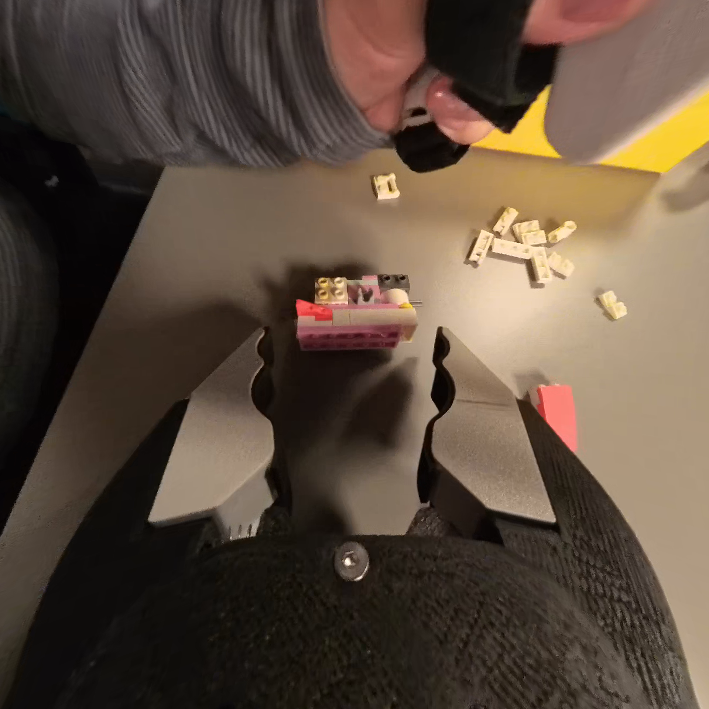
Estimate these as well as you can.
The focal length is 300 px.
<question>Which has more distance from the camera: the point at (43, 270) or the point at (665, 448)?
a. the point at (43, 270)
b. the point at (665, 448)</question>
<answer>a</answer>
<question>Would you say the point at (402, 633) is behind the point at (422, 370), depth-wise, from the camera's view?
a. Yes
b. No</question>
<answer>b</answer>
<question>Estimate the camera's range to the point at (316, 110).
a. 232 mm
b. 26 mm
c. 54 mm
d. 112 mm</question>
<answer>d</answer>
